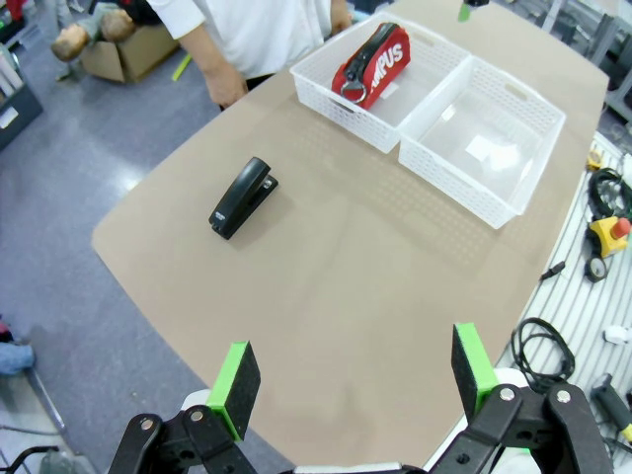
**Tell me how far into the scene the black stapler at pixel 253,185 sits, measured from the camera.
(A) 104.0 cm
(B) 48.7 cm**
B

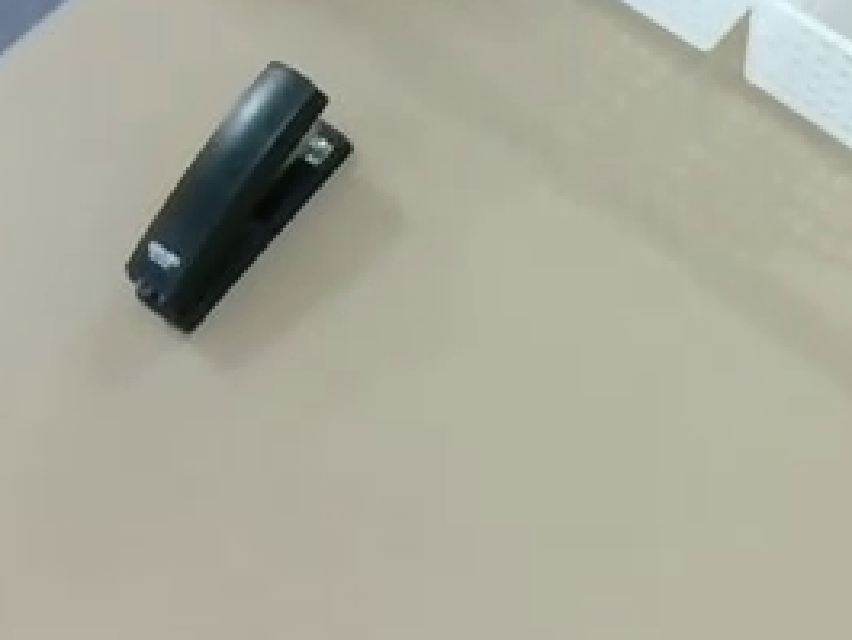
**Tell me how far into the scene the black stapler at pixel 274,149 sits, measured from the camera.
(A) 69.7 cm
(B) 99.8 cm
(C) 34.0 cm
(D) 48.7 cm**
D

